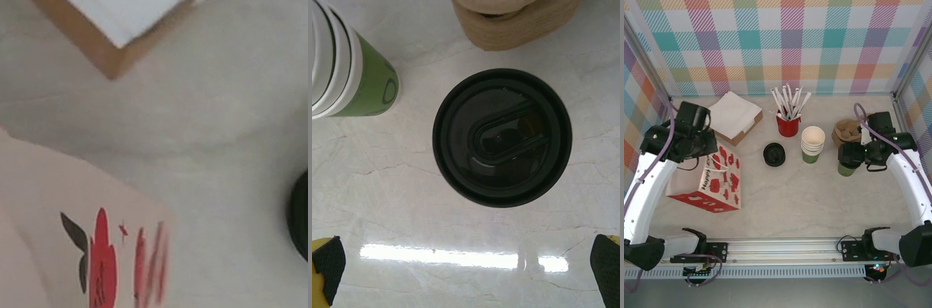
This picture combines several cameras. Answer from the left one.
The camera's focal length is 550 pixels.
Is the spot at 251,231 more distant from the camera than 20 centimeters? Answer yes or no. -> Yes
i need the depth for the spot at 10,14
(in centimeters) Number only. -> 40.3
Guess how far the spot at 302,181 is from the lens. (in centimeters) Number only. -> 38.9
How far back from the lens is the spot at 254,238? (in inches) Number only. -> 15.9
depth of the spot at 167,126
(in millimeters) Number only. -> 410
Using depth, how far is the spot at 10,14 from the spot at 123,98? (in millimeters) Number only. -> 102
